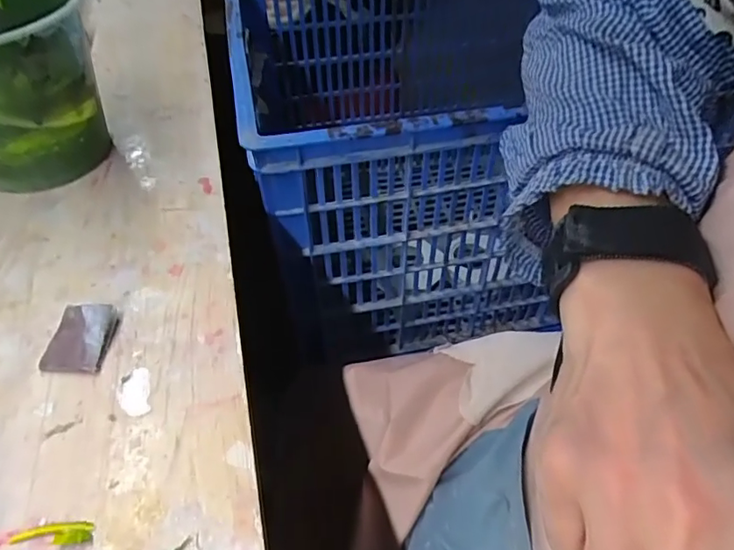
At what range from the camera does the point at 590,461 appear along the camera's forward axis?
0.561ft

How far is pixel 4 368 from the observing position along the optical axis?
34.9cm

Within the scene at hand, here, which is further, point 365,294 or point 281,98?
point 281,98

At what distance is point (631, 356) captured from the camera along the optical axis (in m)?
0.188

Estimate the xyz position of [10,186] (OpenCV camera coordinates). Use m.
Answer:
(-0.308, -0.077, 0.464)

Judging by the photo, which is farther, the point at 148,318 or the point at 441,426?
the point at 441,426

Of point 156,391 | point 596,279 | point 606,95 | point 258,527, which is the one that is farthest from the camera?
point 156,391

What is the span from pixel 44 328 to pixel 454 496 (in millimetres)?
328

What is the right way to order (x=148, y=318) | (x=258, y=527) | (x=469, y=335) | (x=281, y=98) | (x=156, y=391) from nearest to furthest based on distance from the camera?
(x=258, y=527) < (x=156, y=391) < (x=148, y=318) < (x=469, y=335) < (x=281, y=98)

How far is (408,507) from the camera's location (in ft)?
1.512

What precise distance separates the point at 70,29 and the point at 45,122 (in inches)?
2.92

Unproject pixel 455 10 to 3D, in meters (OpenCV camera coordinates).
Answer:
(0.152, -0.455, 0.925)

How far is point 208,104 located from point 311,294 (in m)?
0.258

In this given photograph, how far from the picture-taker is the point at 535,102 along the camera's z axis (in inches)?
11.07

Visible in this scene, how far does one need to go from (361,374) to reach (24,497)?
0.294 metres

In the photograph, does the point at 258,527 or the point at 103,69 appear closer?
the point at 258,527

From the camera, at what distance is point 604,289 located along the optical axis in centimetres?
20.5

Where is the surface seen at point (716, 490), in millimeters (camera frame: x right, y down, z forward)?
(98, 61, 151)

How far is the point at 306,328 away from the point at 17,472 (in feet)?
1.444

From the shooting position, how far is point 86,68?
440mm

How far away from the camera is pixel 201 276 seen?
39.9cm

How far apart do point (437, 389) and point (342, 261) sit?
8.78 inches

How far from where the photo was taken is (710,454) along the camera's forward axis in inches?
6.19
